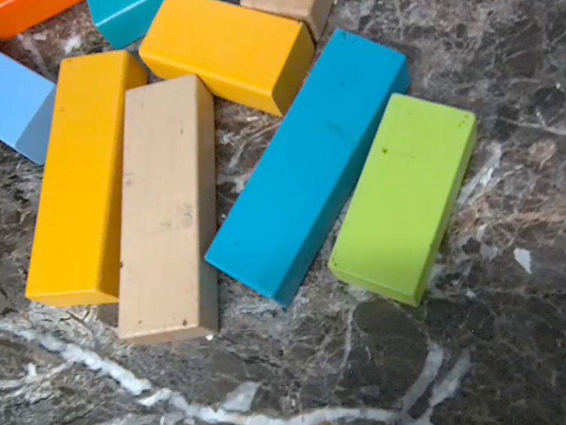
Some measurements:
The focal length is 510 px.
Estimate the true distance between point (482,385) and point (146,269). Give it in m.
About 0.118 m, straight-line.

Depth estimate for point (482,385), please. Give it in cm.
It's roughly 14.5 cm from the lens.

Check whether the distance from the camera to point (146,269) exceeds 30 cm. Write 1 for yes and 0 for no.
0

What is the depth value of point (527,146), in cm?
16.8 cm from the camera.

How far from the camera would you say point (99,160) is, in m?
About 0.209 m.

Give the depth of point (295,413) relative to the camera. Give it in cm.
Roughly 16.3 cm from the viewpoint.

